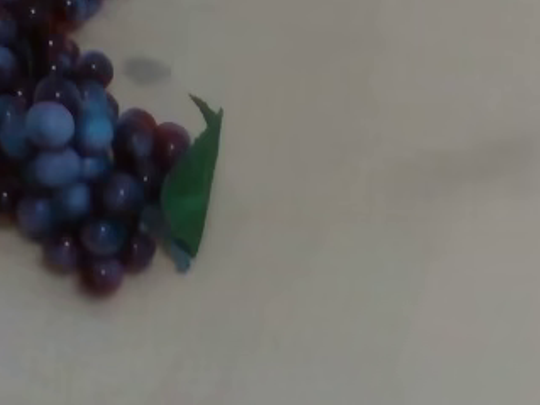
(1) Which is closer to the camera if you compare pixel [503, 9] and pixel [451, 256]?
Solution: Pixel [451, 256]
(2) From this vantage point, how far off is pixel [19, 233], in centimetres? No need to be exact.
Solution: Around 48 cm
(3) How far is pixel [43, 127] from me, looking through this camera, in centimetres? No need to be exact.
Solution: Around 42 cm
(4) Would you say pixel [268, 312] sits under 20 cm away from the camera? (Y/N)
Solution: N
(5) Measure how far pixel [43, 127] and pixel [451, 256] are from each other. Measure in centimetres. No need to be exact.
Solution: Around 18 cm
